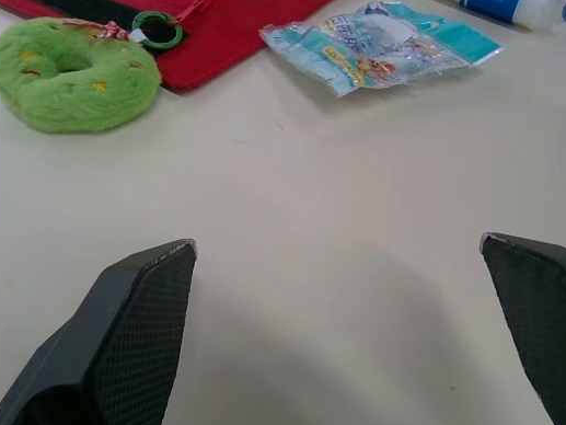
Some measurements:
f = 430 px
Query: Estimate depth: point column 411, row 287. (Unit: millimetres)
Result: Approximately 119 millimeters.
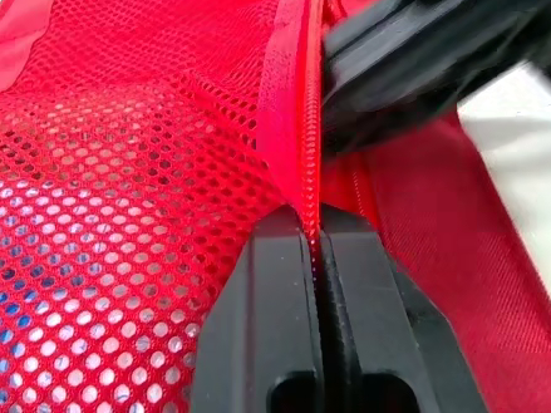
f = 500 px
Query: Estimate depth: point column 192, row 163. (Unit: millimetres)
Result: Approximately 116 millimeters.
